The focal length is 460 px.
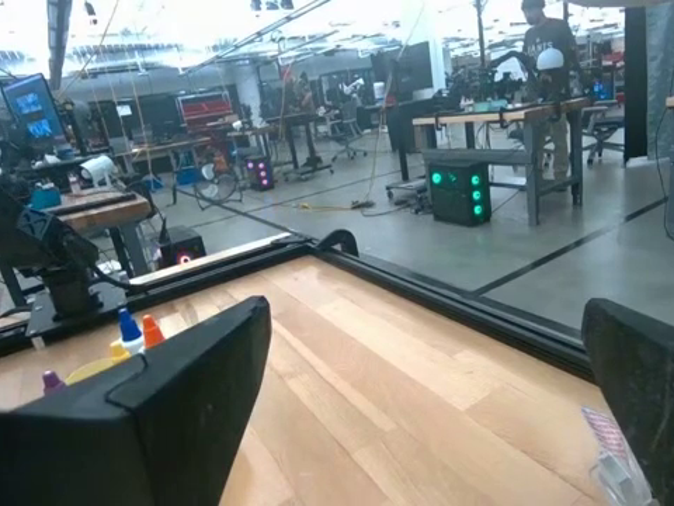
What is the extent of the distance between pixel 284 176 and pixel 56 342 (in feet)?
14.806

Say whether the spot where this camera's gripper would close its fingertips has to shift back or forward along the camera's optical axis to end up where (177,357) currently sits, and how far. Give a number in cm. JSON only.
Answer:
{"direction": "back", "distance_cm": 3.1}

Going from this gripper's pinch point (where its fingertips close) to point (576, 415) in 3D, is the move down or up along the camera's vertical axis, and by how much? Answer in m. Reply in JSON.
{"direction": "down", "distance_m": 0.101}

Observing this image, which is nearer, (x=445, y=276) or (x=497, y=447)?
(x=497, y=447)

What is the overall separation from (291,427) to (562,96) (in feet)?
10.108

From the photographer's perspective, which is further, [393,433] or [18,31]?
[18,31]

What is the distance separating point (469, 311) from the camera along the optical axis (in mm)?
472

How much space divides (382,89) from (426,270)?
2823 mm

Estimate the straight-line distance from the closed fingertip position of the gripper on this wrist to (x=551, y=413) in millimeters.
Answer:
278

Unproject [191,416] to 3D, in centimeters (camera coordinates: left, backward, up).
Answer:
(2.3, -7.6, -2.7)

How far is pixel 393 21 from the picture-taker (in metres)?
4.637

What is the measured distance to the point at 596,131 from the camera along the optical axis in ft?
13.855

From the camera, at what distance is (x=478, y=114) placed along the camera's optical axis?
268.9 cm

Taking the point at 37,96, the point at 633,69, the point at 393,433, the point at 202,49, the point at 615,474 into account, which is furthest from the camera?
the point at 202,49

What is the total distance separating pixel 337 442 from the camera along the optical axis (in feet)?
1.149

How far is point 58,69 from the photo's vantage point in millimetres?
3800

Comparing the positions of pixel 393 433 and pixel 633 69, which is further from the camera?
pixel 633 69

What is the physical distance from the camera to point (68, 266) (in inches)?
26.13

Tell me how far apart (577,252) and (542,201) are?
1186 millimetres

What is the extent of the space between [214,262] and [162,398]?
0.788m

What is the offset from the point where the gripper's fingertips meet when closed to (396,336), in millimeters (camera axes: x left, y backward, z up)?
(-44, -377, -71)

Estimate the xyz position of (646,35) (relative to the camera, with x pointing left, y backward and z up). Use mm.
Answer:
(-2545, -3498, 1789)

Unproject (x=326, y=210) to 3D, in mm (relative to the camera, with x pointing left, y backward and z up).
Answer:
(81, -3976, 370)

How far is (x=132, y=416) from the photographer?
0.063m

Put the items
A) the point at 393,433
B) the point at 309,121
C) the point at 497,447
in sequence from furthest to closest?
the point at 309,121, the point at 393,433, the point at 497,447

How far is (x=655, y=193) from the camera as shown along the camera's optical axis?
3.221m

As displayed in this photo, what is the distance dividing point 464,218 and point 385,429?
3093 mm
